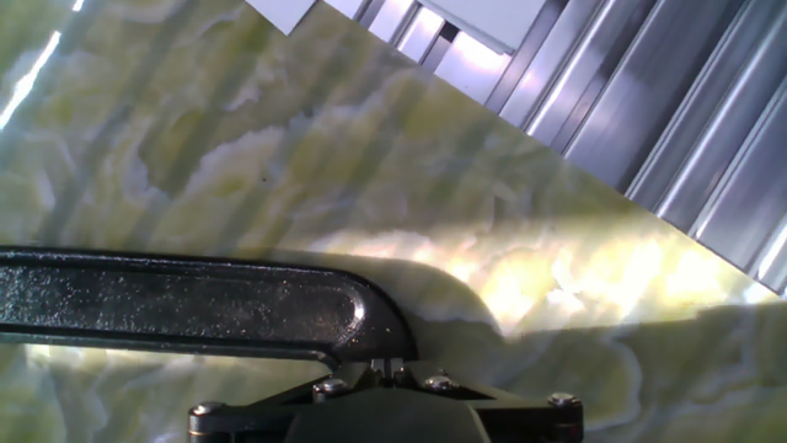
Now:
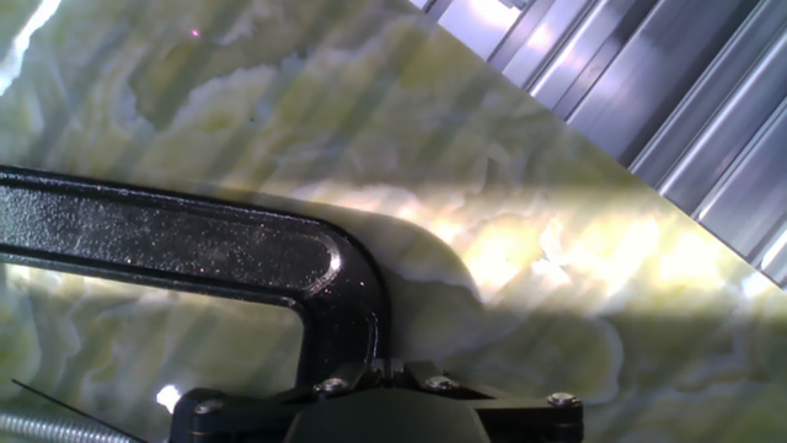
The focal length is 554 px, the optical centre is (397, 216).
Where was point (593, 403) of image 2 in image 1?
[616, 423]
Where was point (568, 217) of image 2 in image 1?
[576, 246]
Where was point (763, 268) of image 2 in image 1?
[760, 278]
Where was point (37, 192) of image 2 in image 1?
[55, 269]
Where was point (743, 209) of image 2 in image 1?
[736, 224]
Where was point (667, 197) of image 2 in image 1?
[664, 219]
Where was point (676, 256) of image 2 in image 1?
[680, 274]
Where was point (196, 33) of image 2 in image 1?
[202, 102]
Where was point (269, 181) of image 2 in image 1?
[286, 237]
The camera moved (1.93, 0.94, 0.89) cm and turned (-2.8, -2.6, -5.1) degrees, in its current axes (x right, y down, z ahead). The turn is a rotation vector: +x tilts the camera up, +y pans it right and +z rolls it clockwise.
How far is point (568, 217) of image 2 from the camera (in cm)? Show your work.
Match in image 1: (576, 246)
Lens distortion: small
Without the rotation = (576, 246) rotated by (2.8, 2.6, 5.1) degrees = (602, 236)
Disparity in x = 602 - 568 = 34 px
Pixels from centre = 602 - 397 = 205 px
Depth = (focal length * move right - pixels from centre * move ahead) / disparity = (554 * 1.93 - 205 * 0.89) / 34 = (1069.22 - 182.45) / 34 = 886.77 / 34 = 26.1 cm
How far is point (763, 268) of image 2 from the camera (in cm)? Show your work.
Match in image 1: (760, 278)
Lens distortion: small
Without the rotation = (760, 278) rotated by (2.8, 2.6, 5.1) degrees = (789, 286)
Disparity in x = 789 - 763 = 26 px
Pixels from centre = 789 - 397 = 392 px
Depth = (focal length * move right - pixels from centre * move ahead) / disparity = (554 * 1.93 - 392 * 0.89) / 26 = (1069.22 - 348.88) / 26 = 720.34 / 26 = 27.7 cm
